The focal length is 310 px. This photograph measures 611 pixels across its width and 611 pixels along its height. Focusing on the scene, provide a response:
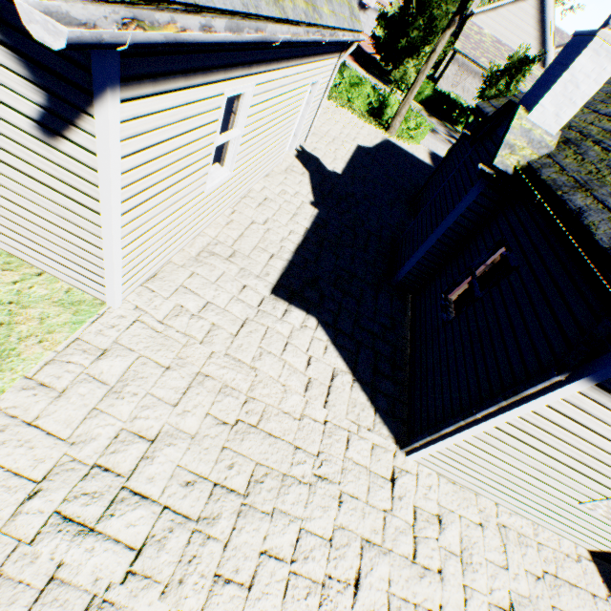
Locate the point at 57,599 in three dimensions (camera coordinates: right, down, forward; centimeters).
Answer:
(-204, 241, 251)

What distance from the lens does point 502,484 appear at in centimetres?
445

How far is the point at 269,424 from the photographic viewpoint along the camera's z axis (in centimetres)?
414

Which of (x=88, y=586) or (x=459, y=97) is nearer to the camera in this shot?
(x=88, y=586)

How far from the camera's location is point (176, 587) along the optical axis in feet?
9.27

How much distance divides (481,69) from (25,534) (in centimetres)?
4246

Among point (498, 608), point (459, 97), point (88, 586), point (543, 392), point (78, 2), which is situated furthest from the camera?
point (459, 97)

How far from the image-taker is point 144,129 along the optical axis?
9.83ft

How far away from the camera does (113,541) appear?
2.84 m

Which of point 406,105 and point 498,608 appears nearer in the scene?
point 498,608

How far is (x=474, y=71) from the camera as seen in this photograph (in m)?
30.8

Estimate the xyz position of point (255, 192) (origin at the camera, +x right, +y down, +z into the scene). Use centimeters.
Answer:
(-126, -285, 771)

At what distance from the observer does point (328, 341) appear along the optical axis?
5547 mm

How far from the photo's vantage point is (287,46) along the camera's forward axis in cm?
528

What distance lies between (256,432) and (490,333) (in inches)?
139

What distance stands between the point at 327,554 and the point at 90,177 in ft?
15.5

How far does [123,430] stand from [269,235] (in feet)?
15.3

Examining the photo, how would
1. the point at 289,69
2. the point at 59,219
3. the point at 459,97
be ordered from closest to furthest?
the point at 59,219
the point at 289,69
the point at 459,97

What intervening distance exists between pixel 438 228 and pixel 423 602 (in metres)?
6.03

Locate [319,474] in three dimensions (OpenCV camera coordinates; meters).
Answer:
(0.18, 2.21, 3.99)

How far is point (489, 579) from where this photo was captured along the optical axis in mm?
4047

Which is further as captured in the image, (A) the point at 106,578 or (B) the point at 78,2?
(A) the point at 106,578

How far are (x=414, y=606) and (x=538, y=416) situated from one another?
8.52 ft
